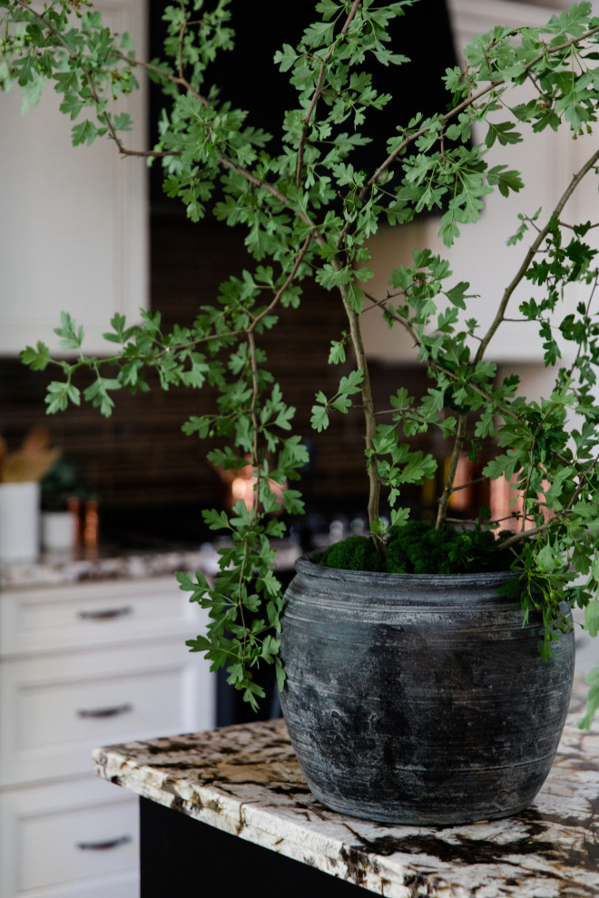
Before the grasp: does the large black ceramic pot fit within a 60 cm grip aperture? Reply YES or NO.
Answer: YES
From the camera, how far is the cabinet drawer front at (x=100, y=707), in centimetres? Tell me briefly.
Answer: Approximately 368 cm.
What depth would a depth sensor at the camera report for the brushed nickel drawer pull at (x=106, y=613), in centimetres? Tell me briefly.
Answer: Around 368 cm.
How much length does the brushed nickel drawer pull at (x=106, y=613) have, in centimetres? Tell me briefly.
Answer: Best guess, 12 cm.
